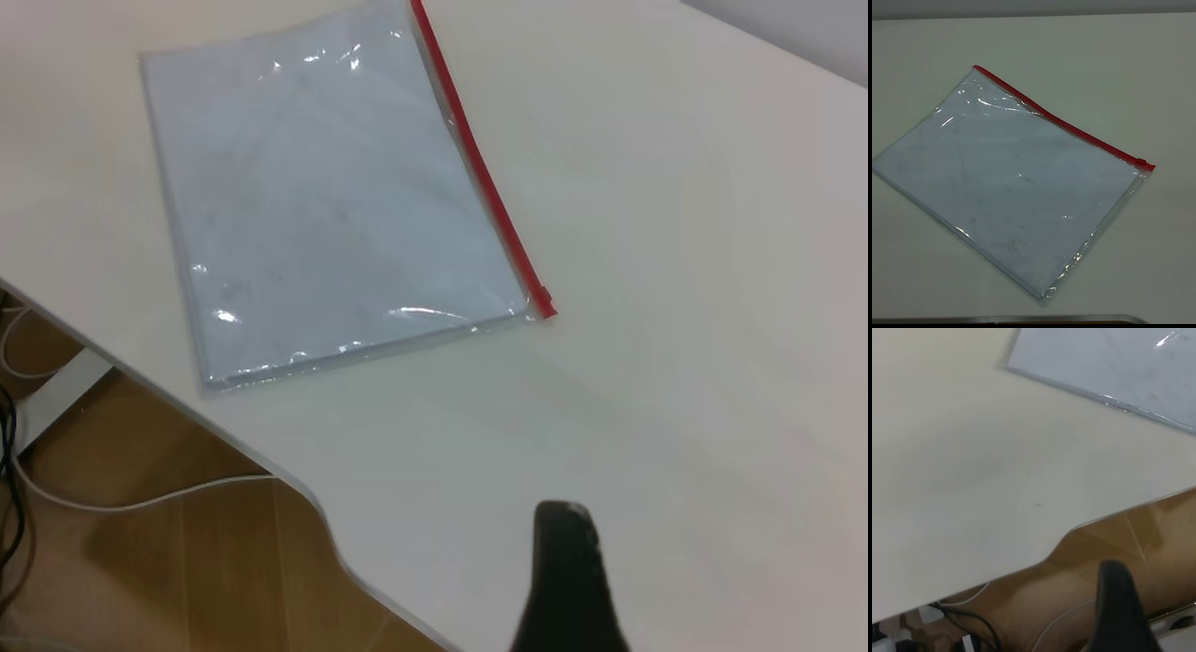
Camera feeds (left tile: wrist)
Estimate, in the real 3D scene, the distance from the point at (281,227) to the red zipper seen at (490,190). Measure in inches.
6.2 inches
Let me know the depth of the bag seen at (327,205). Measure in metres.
0.602 metres
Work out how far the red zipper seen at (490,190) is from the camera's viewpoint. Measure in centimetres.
61.9 centimetres
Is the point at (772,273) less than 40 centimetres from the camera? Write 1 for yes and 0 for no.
0
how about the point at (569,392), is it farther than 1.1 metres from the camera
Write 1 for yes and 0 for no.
0
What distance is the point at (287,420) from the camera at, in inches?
20.1 inches
